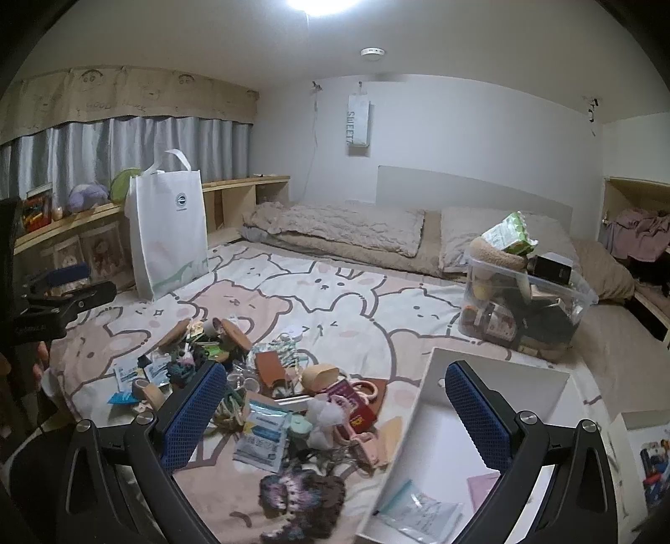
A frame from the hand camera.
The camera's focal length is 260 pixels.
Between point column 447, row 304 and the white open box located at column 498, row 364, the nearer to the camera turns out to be the white open box located at column 498, row 364.
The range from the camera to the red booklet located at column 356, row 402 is 36.6cm.
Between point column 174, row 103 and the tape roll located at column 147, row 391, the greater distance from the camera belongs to point column 174, row 103.
